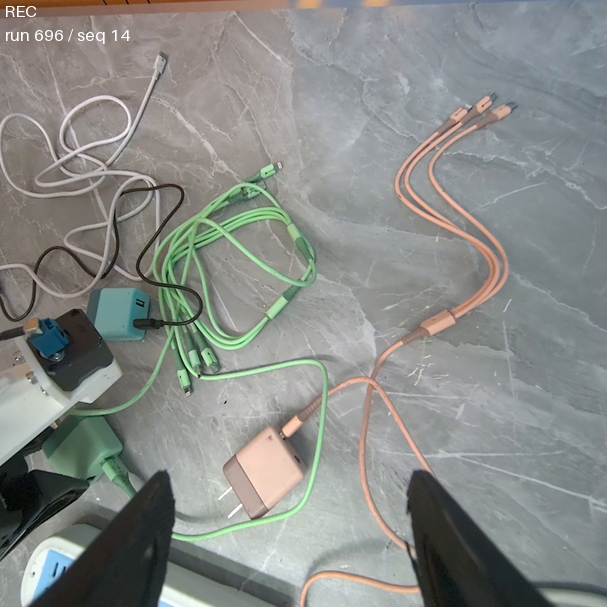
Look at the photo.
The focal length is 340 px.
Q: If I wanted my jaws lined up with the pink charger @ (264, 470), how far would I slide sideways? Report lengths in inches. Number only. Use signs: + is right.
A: -0.6
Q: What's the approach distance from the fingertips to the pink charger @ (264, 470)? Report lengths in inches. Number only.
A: 3.8
